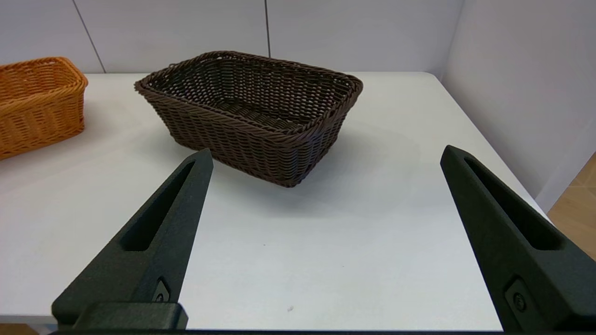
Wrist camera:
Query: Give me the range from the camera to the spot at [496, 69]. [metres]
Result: 0.508
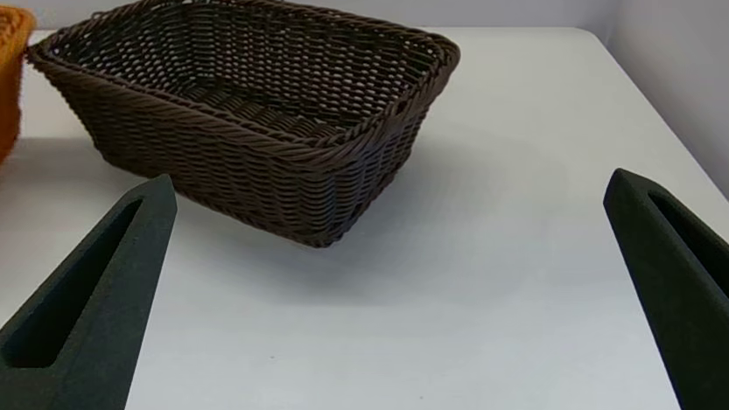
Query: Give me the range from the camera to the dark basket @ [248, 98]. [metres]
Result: 0.562
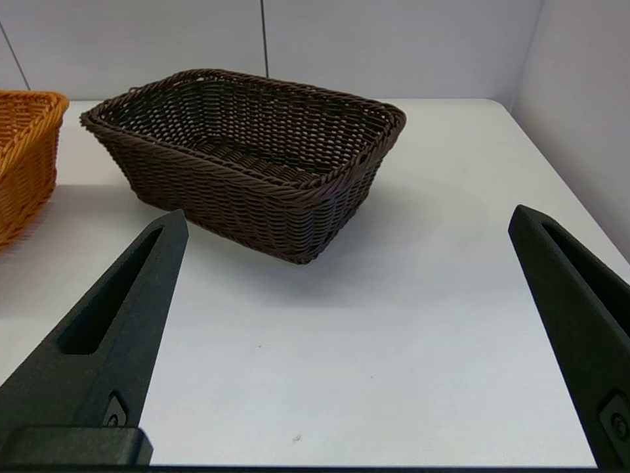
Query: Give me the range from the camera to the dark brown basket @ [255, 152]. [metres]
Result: 0.555
